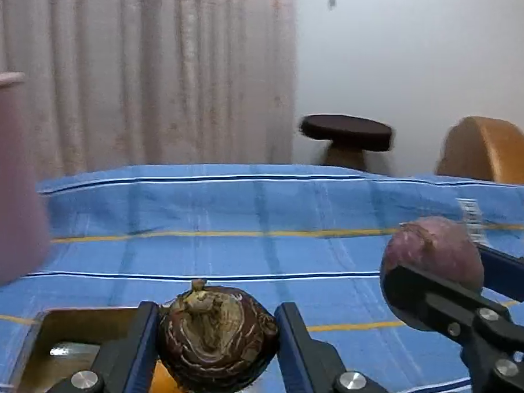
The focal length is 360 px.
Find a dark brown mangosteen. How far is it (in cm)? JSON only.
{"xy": [218, 345], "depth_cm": 10.4}
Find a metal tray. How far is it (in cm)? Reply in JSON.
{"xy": [72, 325], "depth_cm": 24.7}
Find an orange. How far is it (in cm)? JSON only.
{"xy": [165, 391], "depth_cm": 20.0}
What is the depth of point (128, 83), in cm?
126.9
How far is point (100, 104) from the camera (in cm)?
120.3
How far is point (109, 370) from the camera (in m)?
0.084
